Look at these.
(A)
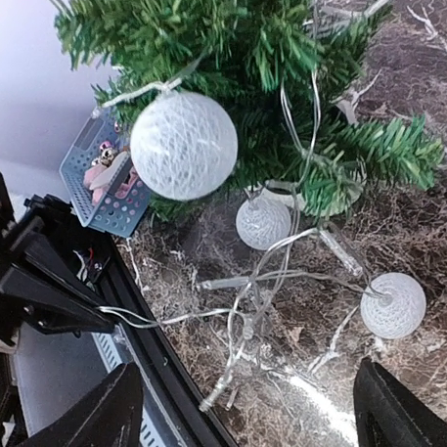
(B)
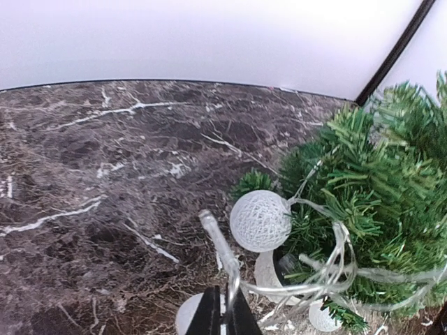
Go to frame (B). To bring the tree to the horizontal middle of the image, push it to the left.
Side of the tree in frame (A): left.
